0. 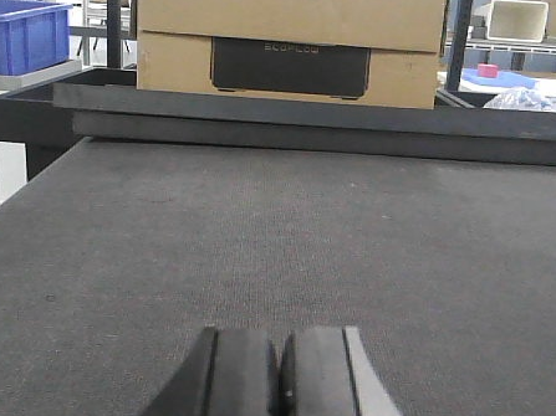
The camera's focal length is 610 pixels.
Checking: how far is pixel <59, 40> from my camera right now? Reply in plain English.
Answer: Measured from the camera, pixel <59, 40> is 1623 mm away.
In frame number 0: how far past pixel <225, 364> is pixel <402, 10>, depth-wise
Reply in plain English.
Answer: Relative to pixel <225, 364>, pixel <402, 10> is further back by 798 mm.
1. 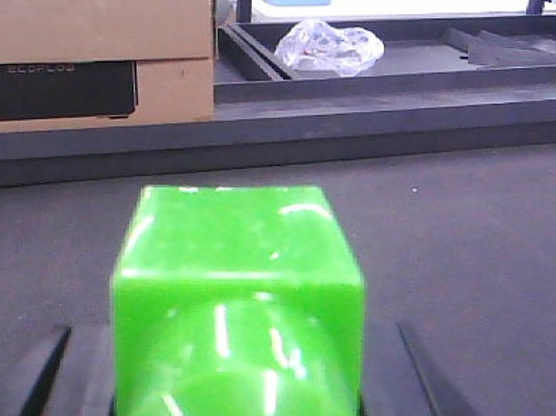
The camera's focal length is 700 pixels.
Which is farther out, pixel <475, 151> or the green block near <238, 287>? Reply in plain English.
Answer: Checking pixel <475, 151> against the green block near <238, 287>, the farther from the camera turns out to be pixel <475, 151>.
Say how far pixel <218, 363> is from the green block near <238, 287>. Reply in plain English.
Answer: The direct distance between pixel <218, 363> and the green block near <238, 287> works out to 12 mm.
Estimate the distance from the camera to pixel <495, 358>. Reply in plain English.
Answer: From the look of it, pixel <495, 358> is 664 mm from the camera.
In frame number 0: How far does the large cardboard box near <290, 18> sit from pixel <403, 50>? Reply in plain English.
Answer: In the real scene, pixel <403, 50> and the large cardboard box near <290, 18> are separated by 174 mm, point to point.
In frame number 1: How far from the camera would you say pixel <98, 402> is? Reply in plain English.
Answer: The z-distance from the camera to pixel <98, 402> is 91 mm.
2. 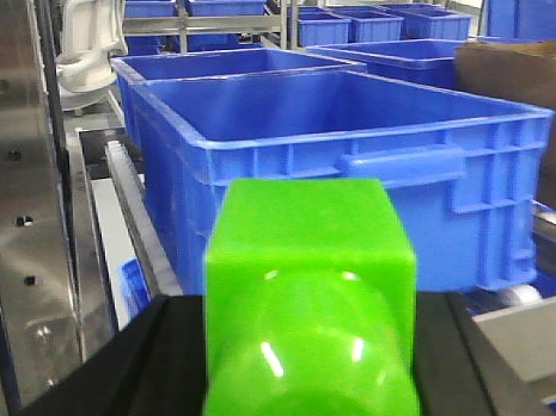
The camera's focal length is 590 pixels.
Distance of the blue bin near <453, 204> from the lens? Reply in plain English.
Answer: The photo places the blue bin near <453, 204> at a depth of 538 mm.
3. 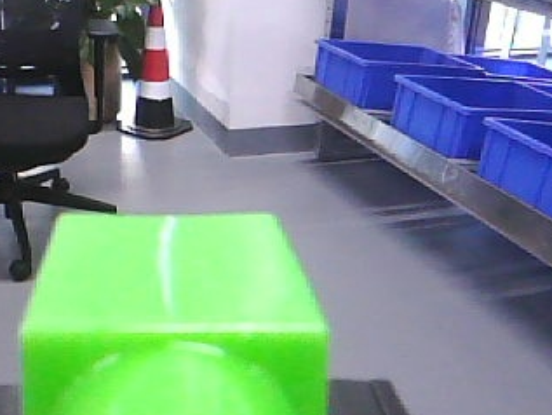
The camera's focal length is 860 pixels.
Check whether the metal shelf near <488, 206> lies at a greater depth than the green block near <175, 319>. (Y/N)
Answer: Y
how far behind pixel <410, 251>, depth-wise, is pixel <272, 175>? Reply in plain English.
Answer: In this image, pixel <272, 175> is behind pixel <410, 251> by roughly 436 mm.
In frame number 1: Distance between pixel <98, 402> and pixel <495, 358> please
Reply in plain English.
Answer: The vector from pixel <98, 402> to pixel <495, 358> has a length of 622 mm.
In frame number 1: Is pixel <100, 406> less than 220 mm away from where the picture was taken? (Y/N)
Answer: Y
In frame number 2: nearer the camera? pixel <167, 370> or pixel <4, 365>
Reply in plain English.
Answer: Measured from the camera, the closer of pixel <167, 370> and pixel <4, 365> is pixel <167, 370>.
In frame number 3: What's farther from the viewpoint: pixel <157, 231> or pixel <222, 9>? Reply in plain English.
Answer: Seen from the camera, of pixel <157, 231> and pixel <222, 9> the further one is pixel <222, 9>.
